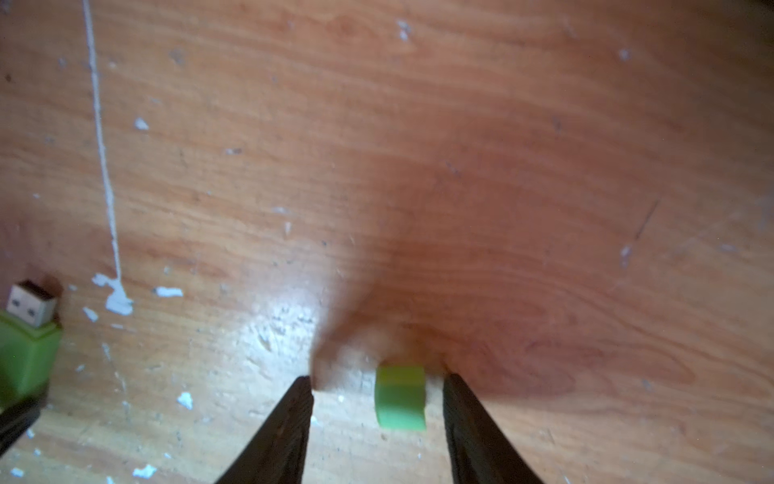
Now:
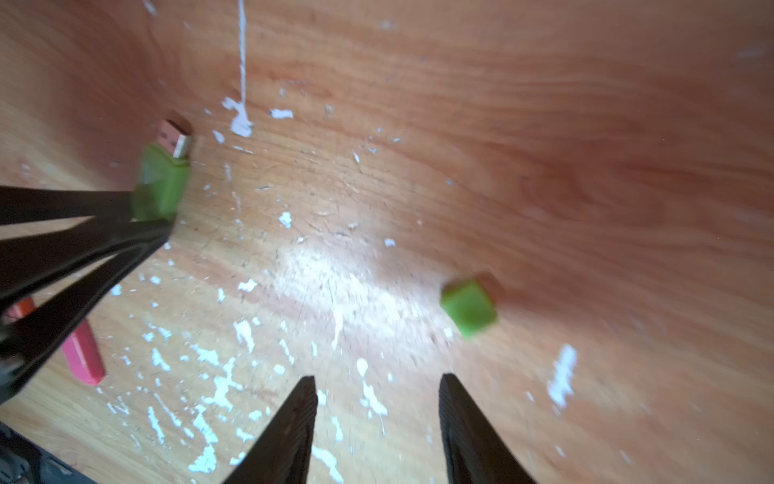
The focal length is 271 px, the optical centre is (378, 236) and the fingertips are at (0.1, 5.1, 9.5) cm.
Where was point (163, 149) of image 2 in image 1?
[16, 320]
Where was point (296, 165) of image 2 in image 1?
[191, 344]
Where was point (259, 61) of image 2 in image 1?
[135, 237]
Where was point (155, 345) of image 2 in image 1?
out of view
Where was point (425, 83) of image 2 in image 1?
[330, 266]
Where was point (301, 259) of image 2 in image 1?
[210, 439]
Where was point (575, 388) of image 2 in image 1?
out of view
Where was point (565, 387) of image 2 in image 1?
out of view
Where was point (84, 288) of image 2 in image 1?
out of view
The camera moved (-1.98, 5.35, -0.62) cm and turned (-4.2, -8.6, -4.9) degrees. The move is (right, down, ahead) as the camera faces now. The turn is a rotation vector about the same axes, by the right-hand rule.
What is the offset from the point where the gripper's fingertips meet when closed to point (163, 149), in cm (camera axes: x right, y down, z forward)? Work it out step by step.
Same point in image 1: (16, 320)
Lens distortion: small, but non-square pixels can throw off triangulation
Estimated depth ≈ 12.7 cm
Right of the camera ≈ -10.1 cm
Down from the camera ≈ -3.8 cm
Offset = (right, down, depth) - fingertips = (-10.1, -3.8, 12.7) - (0.1, 5.1, 9.5) = (-10.2, -8.9, 3.2) cm
Would closing now pinch that exact spot? no
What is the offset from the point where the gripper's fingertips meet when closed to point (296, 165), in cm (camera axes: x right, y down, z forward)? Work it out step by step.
Same point in image 1: (191, 344)
Lens distortion: small
Without the rotation = (191, 344) rotated by (4.2, 8.6, 4.9) degrees = (243, 301)
Parallax in y = 301 - 165 = 136 px
Pixels from centre = 301 - 236 = 65 px
Depth = (focal length · move down - pixels from centre · move ahead) / parallax = (271 · 5.35 - 65 · (-0.62)) / 136 = (1449.85 - (-40.3)) / 136 = 1490.15 / 136 = 11.0 cm
Right of the camera ≈ -3.4 cm
Down from the camera ≈ -2.7 cm
Offset = (right, down, depth) - fingertips = (-3.4, -2.7, 11.0) - (0.1, 5.1, 9.5) = (-3.5, -7.8, 1.5) cm
Would closing now pinch that exact spot? no
